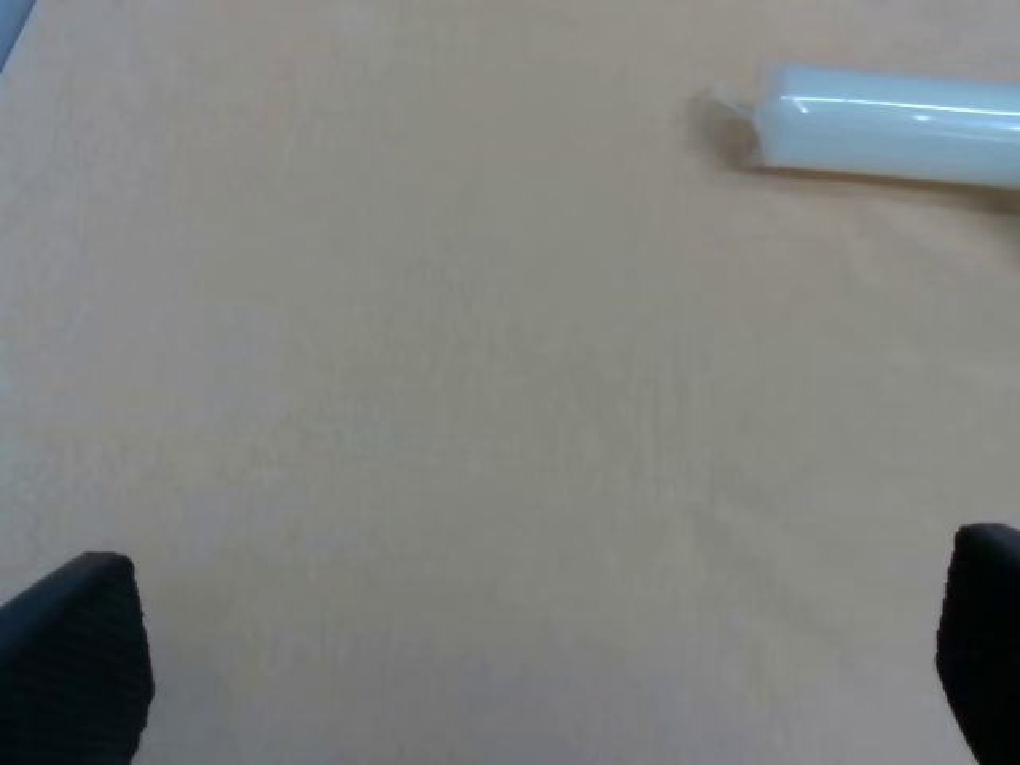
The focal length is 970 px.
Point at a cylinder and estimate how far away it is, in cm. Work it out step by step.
Position in the image: (893, 126)
Opposite edges: (862, 174), (871, 74)
Size in pixels = √((871 − 862)² + (174 − 74)²) = 100 px
Actual size ≈ 4.6 cm
Depth = focal length × actual size / size in pixels = 970 × 4.6 / 100 = 44.6 cm
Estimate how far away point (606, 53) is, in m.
0.527
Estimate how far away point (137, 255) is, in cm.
43.1
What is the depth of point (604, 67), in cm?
52.0
